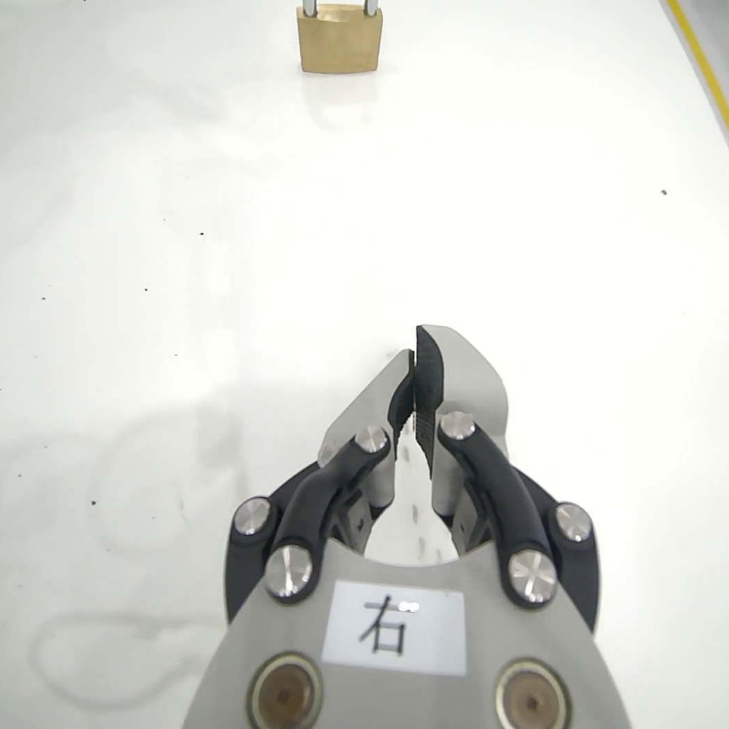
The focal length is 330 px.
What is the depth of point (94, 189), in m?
0.160
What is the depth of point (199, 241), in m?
0.164
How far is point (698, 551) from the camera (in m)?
0.190
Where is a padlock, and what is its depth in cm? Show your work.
Location: (338, 41)
Endpoints: (299, 37), (380, 37)
Span in the image = 380 - 299 = 81 px
Actual span ≈ 4.4 cm
Distance = focal length * actual span / span in the image = 330 * 4.4 / 81 = 17.9 cm
